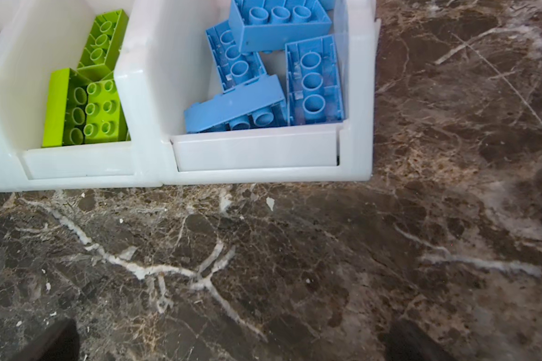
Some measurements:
Which border of the image, right or left, is nearer to the green brick seen at <99, 55>?
(A) right
(B) left
=> B
Scanning the photo from right to left, which object comes up first: the on-edge blue lego seen at <314, 78> or the green brick seen at <99, 55>?
(A) the green brick
(B) the on-edge blue lego
=> B
